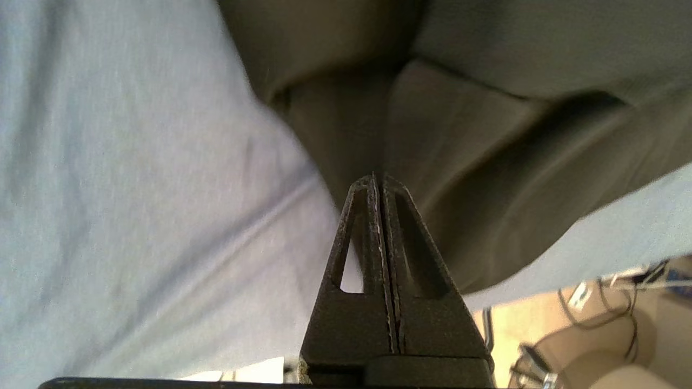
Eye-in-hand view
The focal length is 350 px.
| pixel <377, 99> distance from viewpoint | 19 cm |
| measured distance pixel <360, 161> to pixel <115, 359> | 18 cm |
| est. distance pixel <50, 317> to pixel <201, 20> | 18 cm |
